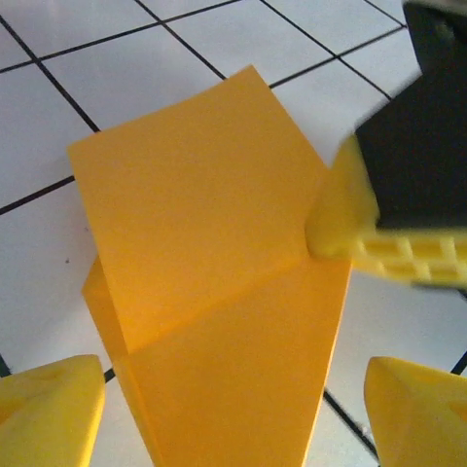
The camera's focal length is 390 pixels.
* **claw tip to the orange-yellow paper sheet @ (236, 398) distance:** 2 cm
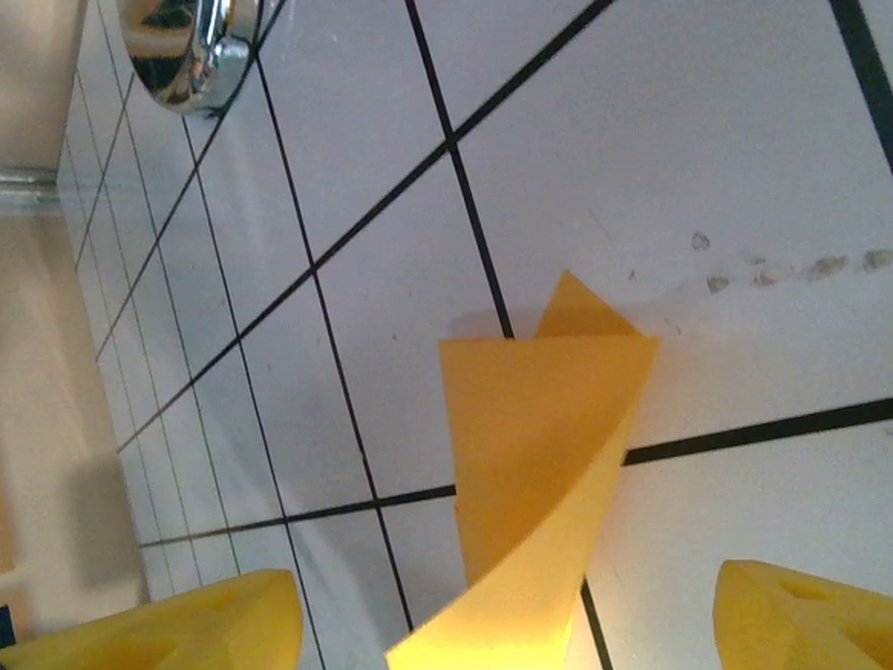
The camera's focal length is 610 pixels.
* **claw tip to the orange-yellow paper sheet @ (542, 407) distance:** 8 cm
